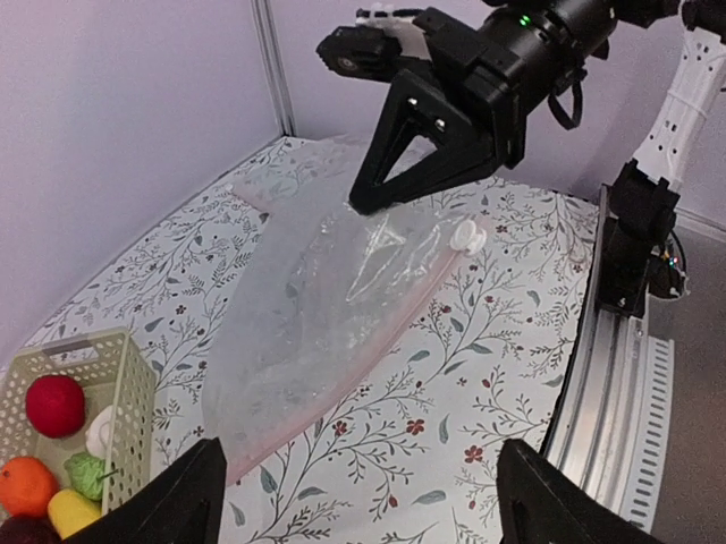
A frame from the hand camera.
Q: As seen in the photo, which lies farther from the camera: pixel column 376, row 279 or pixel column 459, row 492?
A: pixel column 459, row 492
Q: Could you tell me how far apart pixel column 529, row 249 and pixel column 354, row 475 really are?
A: around 37.5 cm
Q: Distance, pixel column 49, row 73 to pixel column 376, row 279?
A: around 62.5 cm
